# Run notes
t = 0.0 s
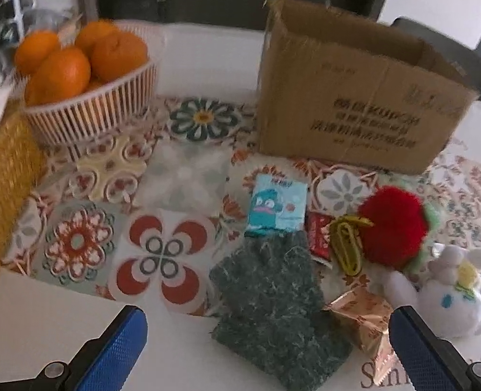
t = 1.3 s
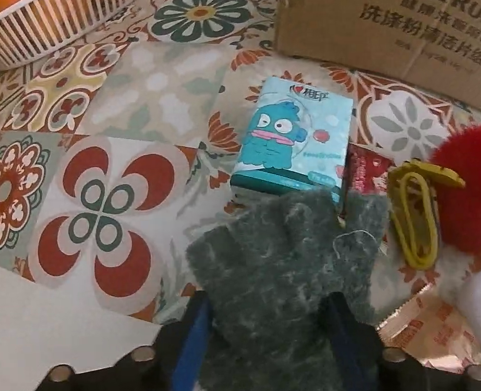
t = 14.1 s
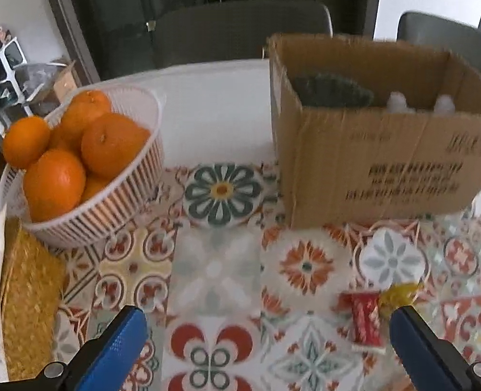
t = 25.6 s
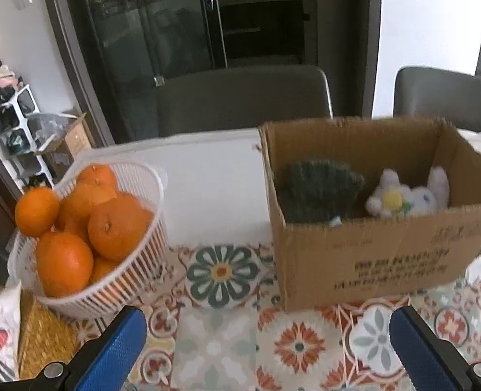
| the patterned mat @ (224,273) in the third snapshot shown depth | 29 centimeters |
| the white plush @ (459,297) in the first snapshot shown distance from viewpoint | 20 centimeters |
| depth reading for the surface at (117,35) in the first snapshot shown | 29 centimeters |
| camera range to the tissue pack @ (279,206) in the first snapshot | 27 centimeters |
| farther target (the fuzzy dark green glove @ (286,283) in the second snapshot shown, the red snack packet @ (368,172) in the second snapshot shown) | the red snack packet |
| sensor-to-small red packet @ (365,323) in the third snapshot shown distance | 22 centimeters |
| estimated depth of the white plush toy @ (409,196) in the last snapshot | 31 centimeters |
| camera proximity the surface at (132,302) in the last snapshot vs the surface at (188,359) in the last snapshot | the surface at (188,359) in the last snapshot |
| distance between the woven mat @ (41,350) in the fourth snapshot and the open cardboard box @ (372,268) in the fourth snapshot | 37 centimeters |
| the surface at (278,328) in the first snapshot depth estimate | 20 centimeters |
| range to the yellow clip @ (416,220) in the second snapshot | 14 centimeters |
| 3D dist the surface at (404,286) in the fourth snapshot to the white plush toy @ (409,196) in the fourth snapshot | 11 centimeters |
